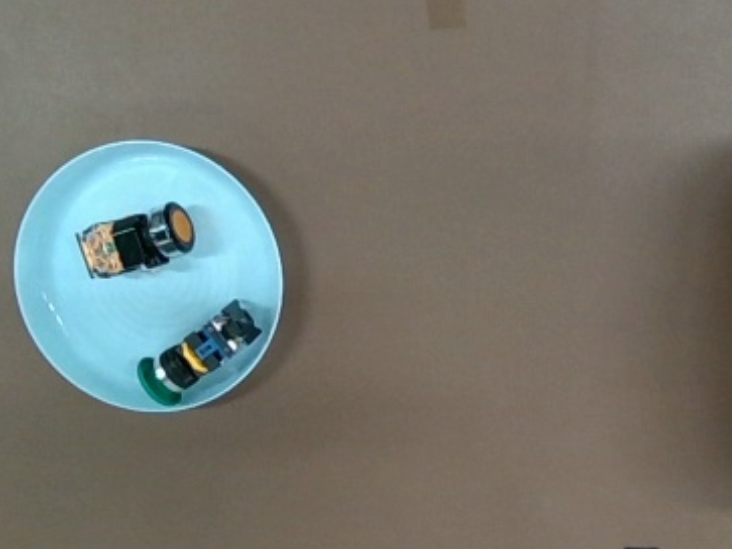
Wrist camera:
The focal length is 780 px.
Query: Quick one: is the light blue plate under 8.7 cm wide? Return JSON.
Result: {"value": false}
